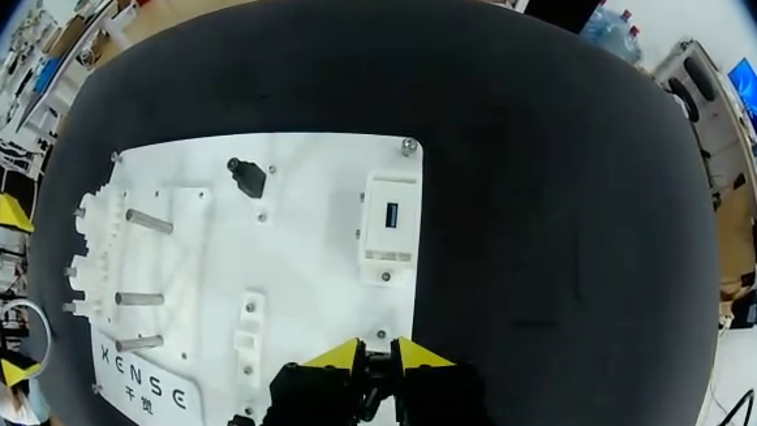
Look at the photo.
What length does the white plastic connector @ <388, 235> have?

6.0 centimeters

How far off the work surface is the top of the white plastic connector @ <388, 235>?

2.8 centimeters

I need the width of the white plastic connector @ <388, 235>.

2.6 centimeters

